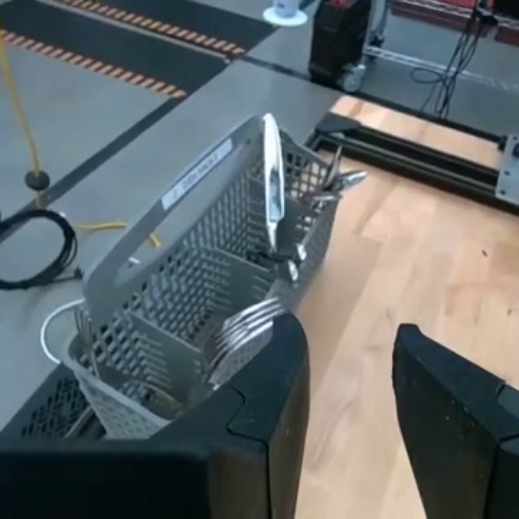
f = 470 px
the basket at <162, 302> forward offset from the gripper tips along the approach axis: 0.26 m.
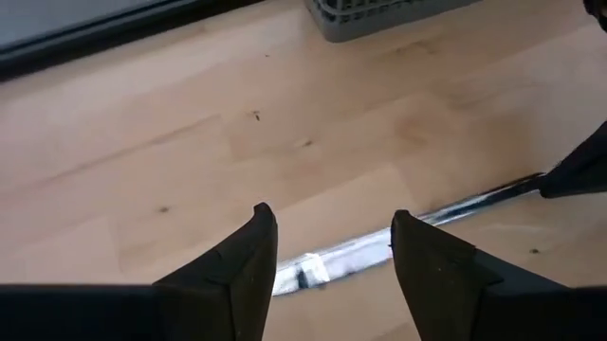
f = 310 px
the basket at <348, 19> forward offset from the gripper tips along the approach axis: 0.18 m.
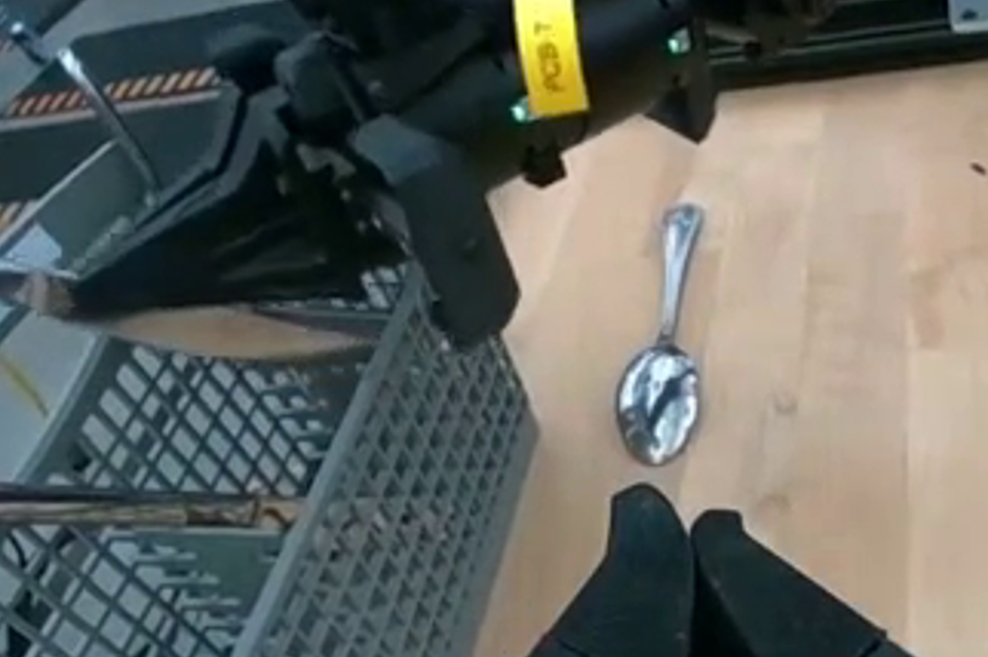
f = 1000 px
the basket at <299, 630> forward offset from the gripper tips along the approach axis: 0.15 m.
